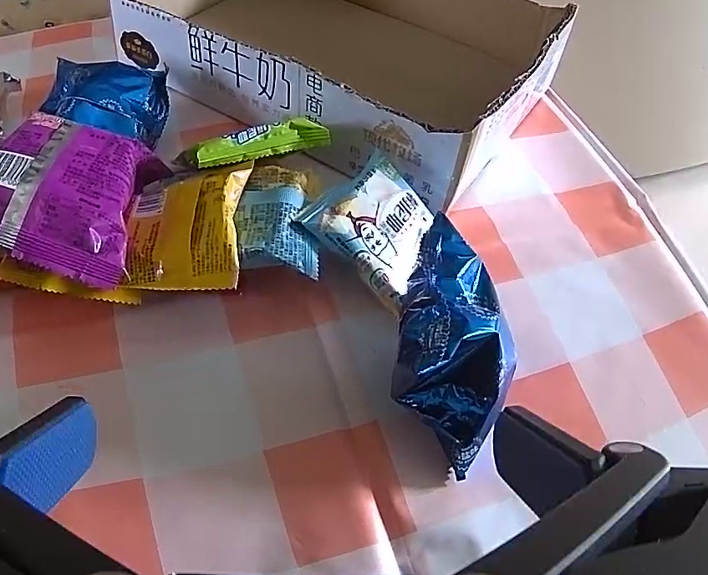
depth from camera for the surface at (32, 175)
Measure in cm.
24.8 cm.
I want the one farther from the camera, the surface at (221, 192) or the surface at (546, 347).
The surface at (546, 347).
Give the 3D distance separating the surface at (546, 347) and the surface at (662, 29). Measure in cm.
50.8 cm.
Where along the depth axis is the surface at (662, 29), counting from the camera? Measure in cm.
61.1 cm.
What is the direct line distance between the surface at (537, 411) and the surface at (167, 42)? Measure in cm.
32.0 cm.
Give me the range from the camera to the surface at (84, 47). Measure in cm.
45.4 cm.
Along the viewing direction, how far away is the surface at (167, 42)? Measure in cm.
37.6 cm.
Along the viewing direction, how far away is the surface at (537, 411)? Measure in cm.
29.5 cm.
